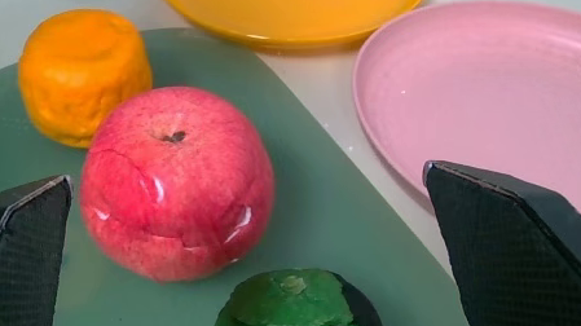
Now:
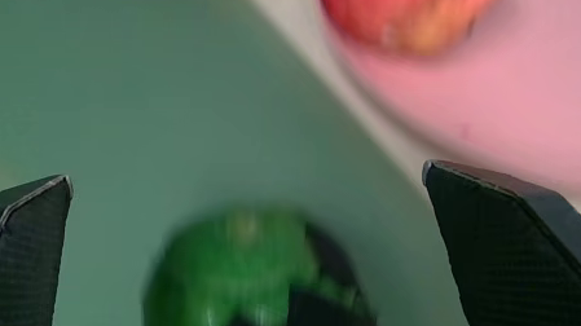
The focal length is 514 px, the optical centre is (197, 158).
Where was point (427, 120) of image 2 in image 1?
hidden
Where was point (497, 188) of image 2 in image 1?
on the gripper
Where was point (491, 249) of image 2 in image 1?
on the gripper
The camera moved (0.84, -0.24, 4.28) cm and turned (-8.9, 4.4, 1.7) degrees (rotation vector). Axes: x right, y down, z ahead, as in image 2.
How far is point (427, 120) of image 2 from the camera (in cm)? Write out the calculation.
Match in image 1: hidden, so can't triangulate
Depth ≈ 19.8 cm
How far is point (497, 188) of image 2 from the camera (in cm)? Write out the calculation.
Match in image 1: it moves with the camera, so can't triangulate
Depth ≈ 7.9 cm
